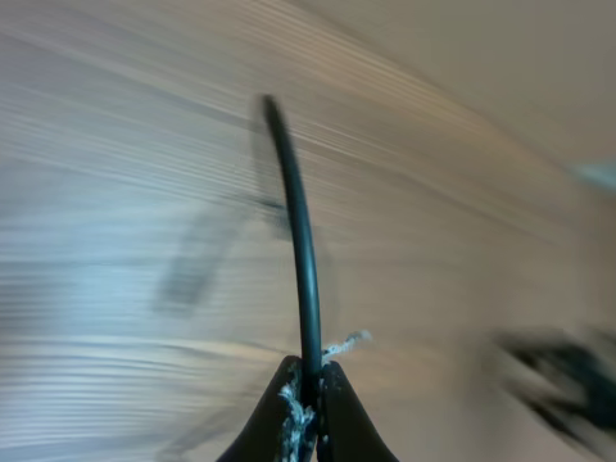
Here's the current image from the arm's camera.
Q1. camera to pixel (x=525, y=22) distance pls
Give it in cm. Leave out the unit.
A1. 46.0

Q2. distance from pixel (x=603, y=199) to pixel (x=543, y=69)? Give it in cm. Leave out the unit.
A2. 53.6

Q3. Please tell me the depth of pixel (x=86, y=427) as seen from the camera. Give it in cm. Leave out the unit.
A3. 30.1

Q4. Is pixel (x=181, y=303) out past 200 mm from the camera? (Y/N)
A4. Y.

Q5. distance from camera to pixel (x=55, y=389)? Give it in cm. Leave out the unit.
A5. 29.3

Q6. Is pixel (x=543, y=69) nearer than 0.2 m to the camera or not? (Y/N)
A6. N.

